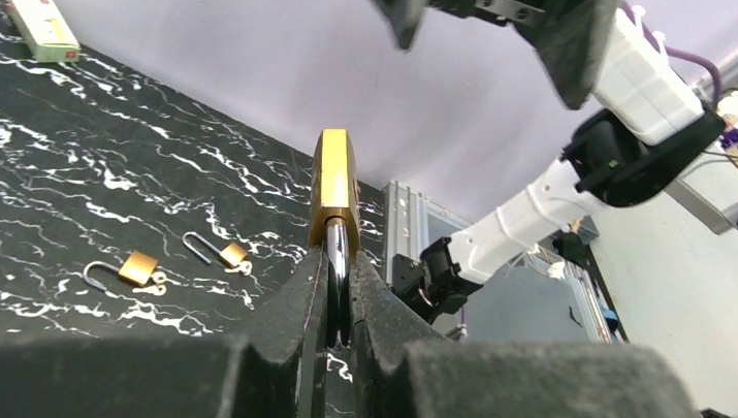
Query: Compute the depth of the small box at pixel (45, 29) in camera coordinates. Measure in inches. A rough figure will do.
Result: Close to 24 inches.
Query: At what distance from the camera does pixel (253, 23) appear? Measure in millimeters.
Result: About 688 millimeters.
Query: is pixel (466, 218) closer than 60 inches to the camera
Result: yep
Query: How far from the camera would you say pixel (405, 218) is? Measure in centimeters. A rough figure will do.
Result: 87 centimeters.
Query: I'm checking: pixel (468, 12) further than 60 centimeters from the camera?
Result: nope
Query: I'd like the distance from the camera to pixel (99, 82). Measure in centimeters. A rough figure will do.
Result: Pixel (99, 82) sits about 66 centimeters away.
